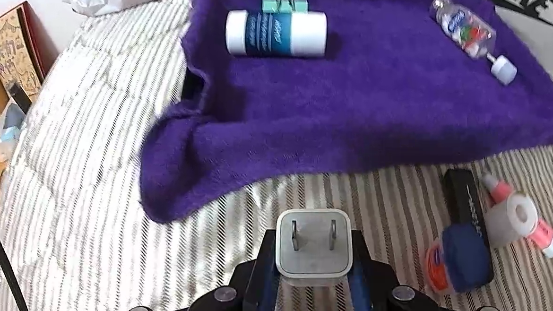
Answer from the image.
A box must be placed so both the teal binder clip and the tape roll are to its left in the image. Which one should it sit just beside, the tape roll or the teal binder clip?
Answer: the tape roll
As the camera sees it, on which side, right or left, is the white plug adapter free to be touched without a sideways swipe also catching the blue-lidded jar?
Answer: left
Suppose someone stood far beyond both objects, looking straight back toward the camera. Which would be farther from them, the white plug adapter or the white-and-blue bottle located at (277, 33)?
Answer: the white plug adapter
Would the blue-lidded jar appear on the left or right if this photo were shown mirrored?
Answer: left
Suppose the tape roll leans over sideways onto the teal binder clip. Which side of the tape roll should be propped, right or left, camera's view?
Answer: left
